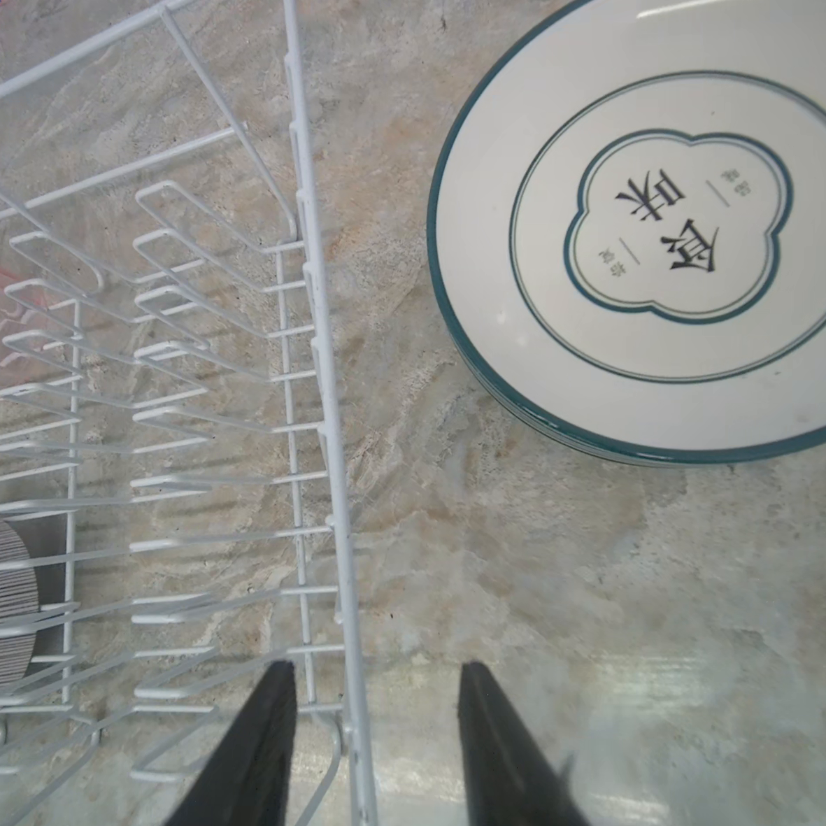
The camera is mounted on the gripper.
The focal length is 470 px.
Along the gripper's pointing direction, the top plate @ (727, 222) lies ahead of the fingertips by 0.152 metres.
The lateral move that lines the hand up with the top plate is 0.153 metres to the right.
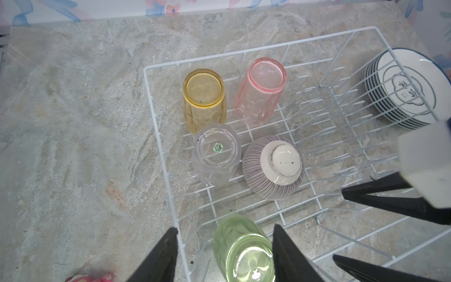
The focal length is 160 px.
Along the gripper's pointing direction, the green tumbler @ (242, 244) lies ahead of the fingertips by 0.051 metres.
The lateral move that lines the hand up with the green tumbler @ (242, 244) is 0.024 metres to the right.
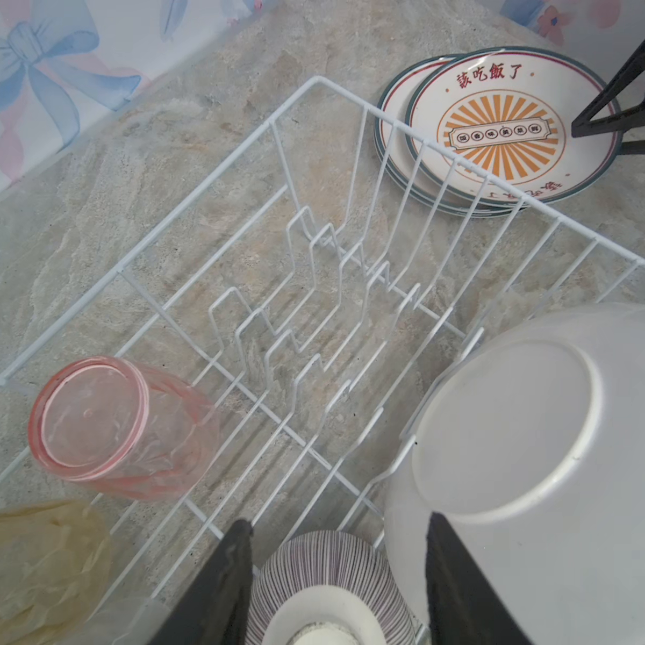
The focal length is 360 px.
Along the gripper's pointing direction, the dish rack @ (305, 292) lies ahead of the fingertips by 0.262 metres.
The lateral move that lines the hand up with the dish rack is 0.021 metres to the left.
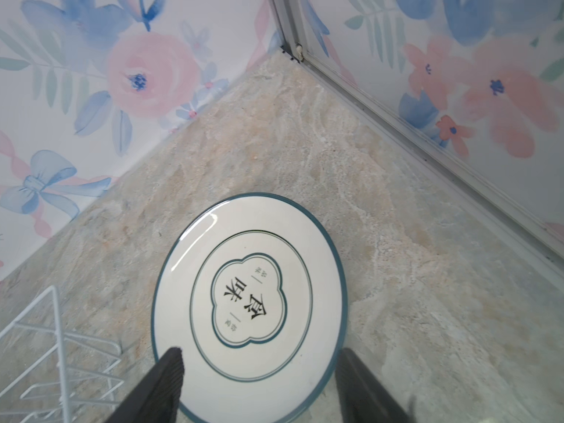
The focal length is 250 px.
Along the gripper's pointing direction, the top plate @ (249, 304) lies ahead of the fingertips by 0.127 metres.
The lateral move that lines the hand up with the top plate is 0.007 metres to the left.
